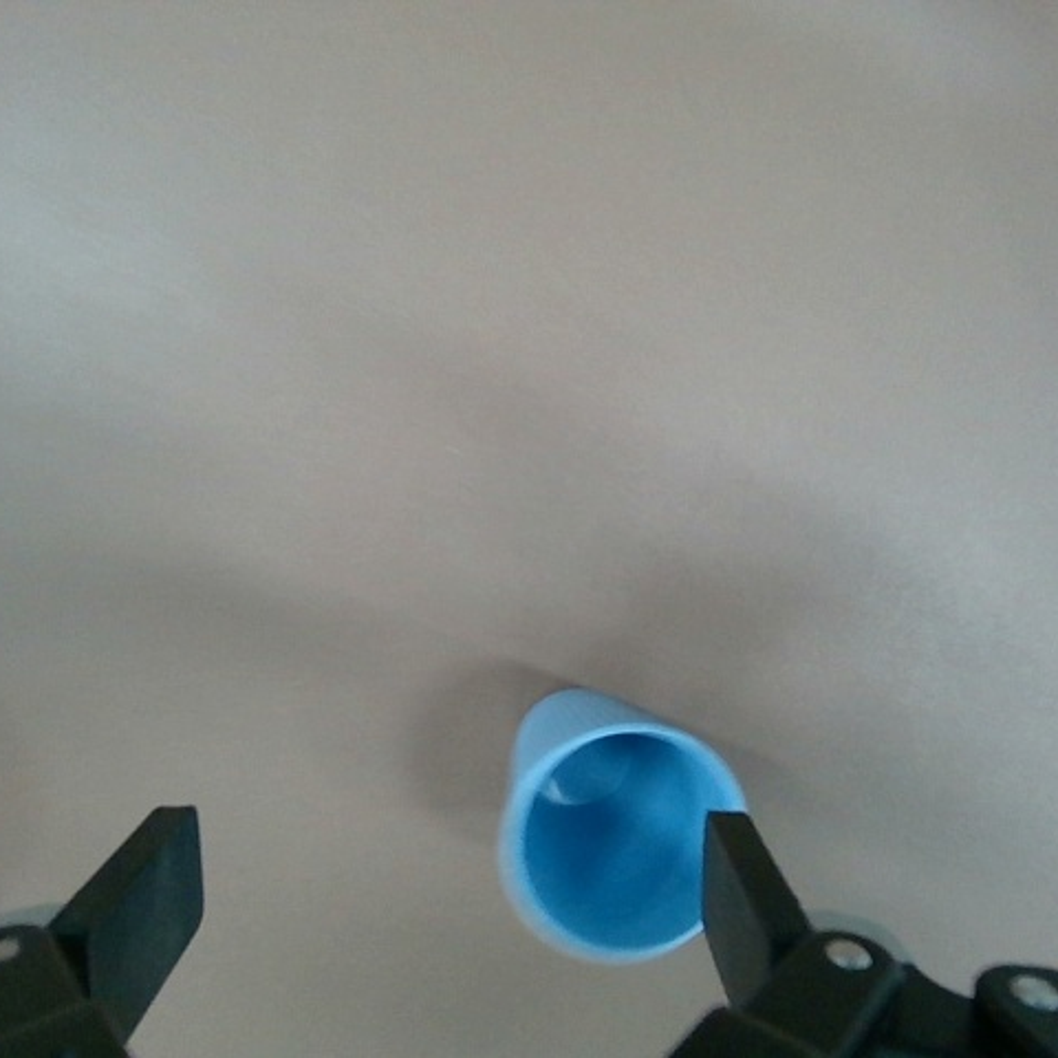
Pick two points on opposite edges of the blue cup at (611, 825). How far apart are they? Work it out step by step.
Real size ~ 8.4 cm
Opposite edges: (566, 950), (650, 718)
Apparent size = sqrt((650 - 566)**2 + (950 - 718)**2) = 247 px
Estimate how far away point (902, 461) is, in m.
0.392
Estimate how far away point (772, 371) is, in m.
0.386
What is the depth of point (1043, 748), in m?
0.405
